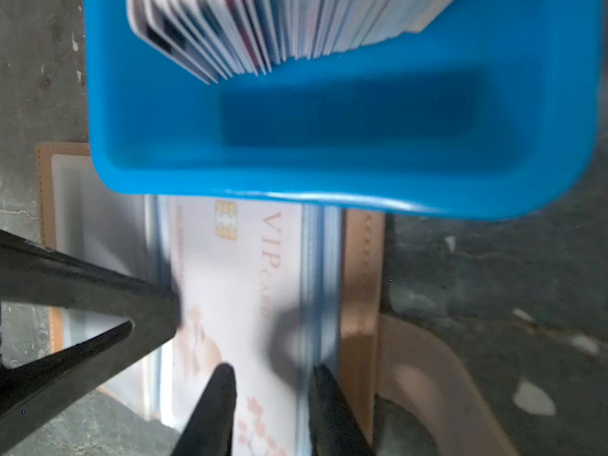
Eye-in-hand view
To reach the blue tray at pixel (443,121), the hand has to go right.
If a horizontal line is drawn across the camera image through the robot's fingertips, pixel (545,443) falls below it.
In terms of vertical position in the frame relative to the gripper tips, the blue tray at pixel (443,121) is further up.
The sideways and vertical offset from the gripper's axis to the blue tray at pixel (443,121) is 1.6 inches right and 2.5 inches up.
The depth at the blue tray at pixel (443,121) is 3.3 inches.
